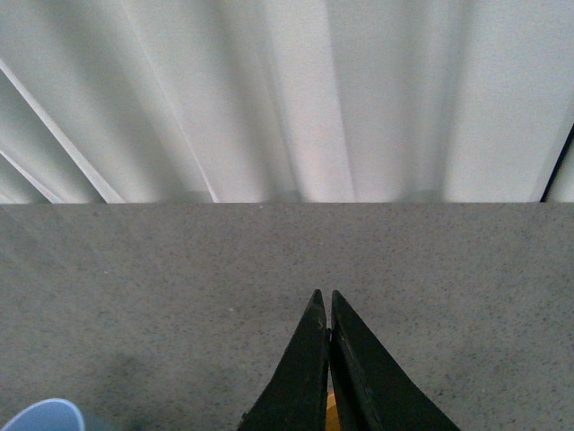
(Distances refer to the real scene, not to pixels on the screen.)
The distance of the point at <130, 93> from the point at <250, 155> is about 18.2 centimetres.
By my estimate, the point at <250, 155> is 49.3 centimetres from the camera.
Of the point at <417, 119> and the point at <60, 134>, nearest the camera position is the point at <417, 119>.
In this image, the depth of the point at <130, 93> is roughly 48.1 centimetres.
A string stretched from the point at <222, 118> to the point at <60, 134> would measure 24.0 centimetres.
Seen from the camera, the point at <368, 214> lies at a depth of 48.7 centimetres.
Seen from the camera, the point at <222, 118> lies at a depth of 44.1 centimetres.
